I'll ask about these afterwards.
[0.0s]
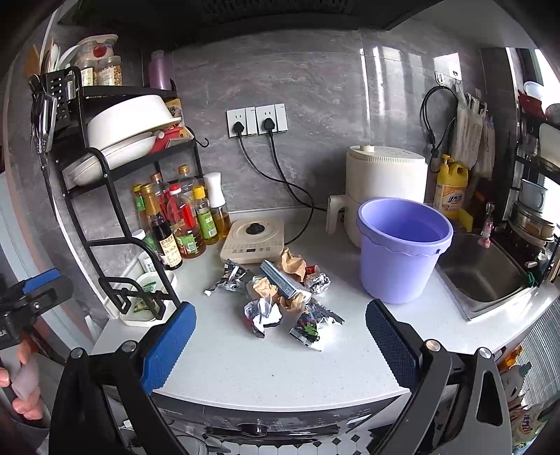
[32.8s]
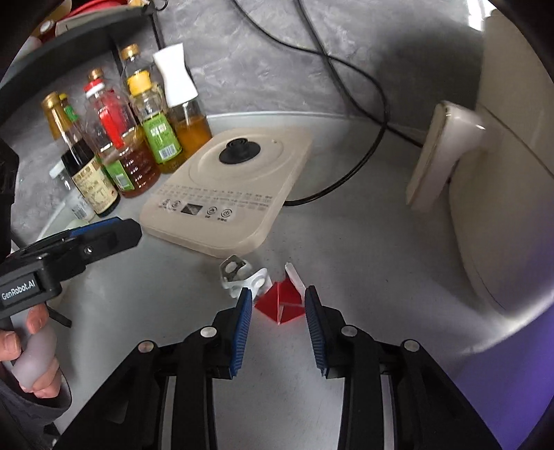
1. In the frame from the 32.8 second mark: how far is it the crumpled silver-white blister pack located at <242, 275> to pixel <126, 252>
~0.189 m
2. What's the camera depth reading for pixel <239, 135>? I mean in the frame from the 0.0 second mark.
~0.579 m
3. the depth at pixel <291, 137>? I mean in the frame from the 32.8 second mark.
~0.273 m
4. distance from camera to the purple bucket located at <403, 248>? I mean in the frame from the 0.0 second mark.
~0.291 m
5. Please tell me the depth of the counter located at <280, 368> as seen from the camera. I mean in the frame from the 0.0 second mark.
~0.306 m
